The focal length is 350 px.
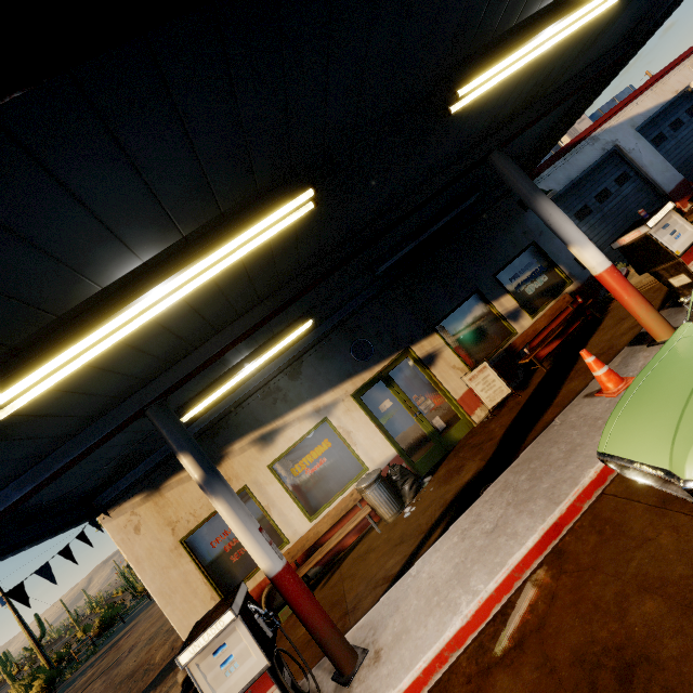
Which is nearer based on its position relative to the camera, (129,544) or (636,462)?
(636,462)

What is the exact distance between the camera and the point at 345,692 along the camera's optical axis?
12.3 ft

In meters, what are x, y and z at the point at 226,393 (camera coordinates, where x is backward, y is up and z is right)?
(-7.54, -1.03, -2.60)

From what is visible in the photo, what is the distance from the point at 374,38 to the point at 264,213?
4.45 ft

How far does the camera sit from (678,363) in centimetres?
308

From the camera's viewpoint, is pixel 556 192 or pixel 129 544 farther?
pixel 556 192

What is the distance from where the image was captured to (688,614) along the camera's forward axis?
7.93 ft

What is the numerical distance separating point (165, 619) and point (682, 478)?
67.9 feet

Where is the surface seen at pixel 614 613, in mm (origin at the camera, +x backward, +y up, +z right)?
(-2822, -2174, 2183)

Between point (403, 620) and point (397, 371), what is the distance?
17.4ft

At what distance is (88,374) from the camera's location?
3.15 m

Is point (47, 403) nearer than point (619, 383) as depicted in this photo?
Yes

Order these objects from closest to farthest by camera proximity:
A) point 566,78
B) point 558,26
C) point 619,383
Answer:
point 558,26, point 619,383, point 566,78

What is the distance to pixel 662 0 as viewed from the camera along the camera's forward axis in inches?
224

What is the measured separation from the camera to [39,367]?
2424mm

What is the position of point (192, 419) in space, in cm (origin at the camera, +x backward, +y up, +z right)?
(-731, -154, -325)

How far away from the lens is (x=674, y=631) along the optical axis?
242 centimetres

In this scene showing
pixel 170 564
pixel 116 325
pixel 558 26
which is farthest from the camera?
pixel 170 564

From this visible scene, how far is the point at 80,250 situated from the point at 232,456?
6.58 meters

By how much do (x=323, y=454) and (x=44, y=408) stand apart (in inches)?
225

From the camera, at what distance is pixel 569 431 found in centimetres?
496

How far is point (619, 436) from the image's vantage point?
9.79ft

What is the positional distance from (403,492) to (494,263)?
639 centimetres
